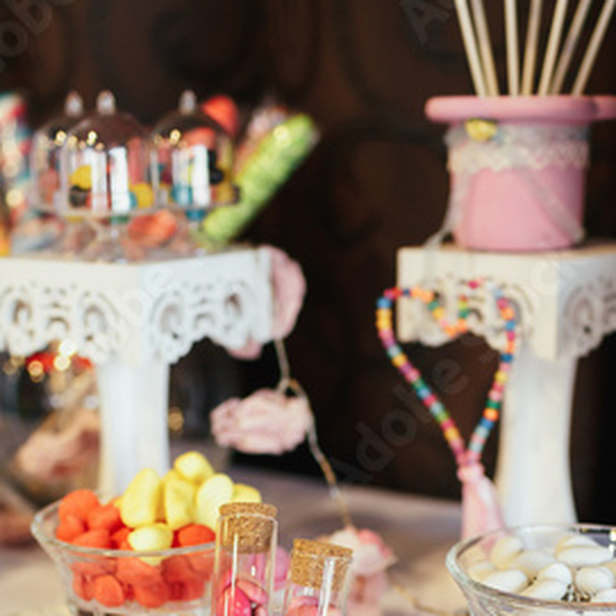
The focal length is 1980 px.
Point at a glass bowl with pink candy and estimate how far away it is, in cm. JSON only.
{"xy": [128, 608], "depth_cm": 109.5}
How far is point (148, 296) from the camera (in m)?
1.177
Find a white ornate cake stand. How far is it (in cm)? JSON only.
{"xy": [128, 330], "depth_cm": 118.2}
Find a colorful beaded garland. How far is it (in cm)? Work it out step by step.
Pixel: (451, 333)
Edge pixels: (419, 287), (483, 451)
Span in the image = √((483 - 419)² + (451 - 287)²) = 176 px
Physical span ≈ 10.6 cm
Distance = focal length × physical span / span in the image = 1980 × 10.6 / 176 = 119.2 cm
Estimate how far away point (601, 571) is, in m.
1.029
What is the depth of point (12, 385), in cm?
139.9
